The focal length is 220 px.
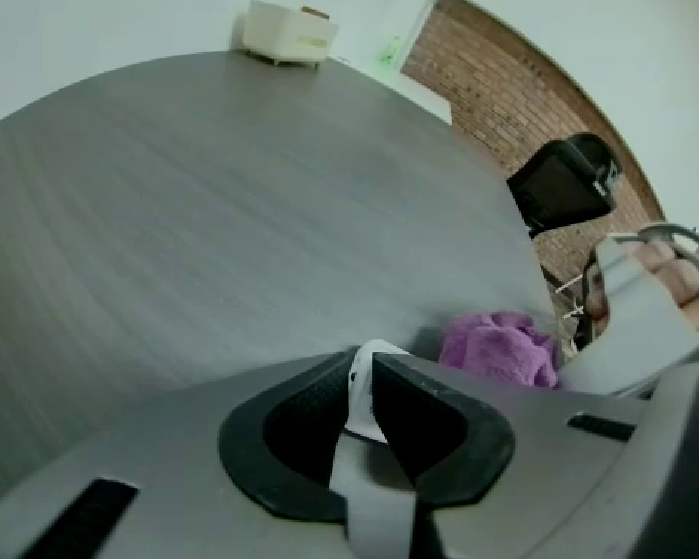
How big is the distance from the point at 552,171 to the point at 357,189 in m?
0.877

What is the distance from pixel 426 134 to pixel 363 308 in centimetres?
48.8

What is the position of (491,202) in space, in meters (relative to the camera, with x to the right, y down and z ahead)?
(0.274, -0.141, 0.368)

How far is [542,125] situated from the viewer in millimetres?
1155

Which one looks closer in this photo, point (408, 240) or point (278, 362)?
point (278, 362)

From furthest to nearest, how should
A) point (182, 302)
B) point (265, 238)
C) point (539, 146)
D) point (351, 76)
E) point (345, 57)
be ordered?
point (539, 146) > point (345, 57) > point (351, 76) > point (265, 238) > point (182, 302)

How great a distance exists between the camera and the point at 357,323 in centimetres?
14.5

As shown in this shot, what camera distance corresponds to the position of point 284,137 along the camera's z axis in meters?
0.215

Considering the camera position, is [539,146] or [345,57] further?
[539,146]

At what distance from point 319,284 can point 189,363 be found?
0.087m

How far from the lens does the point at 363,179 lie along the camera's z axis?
0.231 meters

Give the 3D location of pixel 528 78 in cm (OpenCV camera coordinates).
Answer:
(133.6, -142.9, 95.7)

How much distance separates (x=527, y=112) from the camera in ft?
3.721

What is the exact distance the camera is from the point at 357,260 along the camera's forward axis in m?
0.170

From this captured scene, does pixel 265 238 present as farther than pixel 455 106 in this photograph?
No

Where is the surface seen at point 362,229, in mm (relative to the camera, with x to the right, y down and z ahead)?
(11, -43, 189)

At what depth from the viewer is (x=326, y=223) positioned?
17.7cm

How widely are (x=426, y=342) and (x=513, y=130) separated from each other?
2.035 meters

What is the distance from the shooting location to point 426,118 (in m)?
0.545

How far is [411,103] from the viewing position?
0.594 m

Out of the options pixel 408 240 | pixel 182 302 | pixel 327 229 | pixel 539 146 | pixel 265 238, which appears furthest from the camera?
pixel 539 146

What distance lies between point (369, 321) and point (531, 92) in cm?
212.7

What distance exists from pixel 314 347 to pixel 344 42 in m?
1.129
